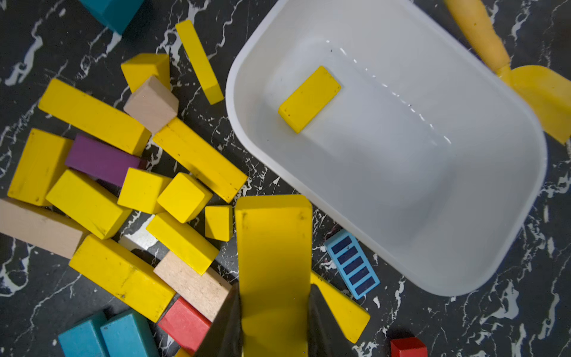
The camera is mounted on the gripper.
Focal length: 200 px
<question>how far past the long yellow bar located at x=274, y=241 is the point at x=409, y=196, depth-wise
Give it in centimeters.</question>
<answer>Roughly 14.4 cm</answer>
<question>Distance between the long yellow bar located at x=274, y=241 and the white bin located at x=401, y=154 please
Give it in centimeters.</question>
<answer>Roughly 20.4 cm</answer>
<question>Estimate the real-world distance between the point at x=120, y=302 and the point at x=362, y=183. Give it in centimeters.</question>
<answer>Roughly 25.9 cm</answer>
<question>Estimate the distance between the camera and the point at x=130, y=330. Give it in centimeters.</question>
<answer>Roughly 17.3 cm</answer>
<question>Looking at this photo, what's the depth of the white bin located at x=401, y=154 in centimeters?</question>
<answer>Roughly 21.5 cm</answer>
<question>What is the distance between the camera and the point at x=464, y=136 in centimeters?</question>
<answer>Roughly 20.5 cm</answer>
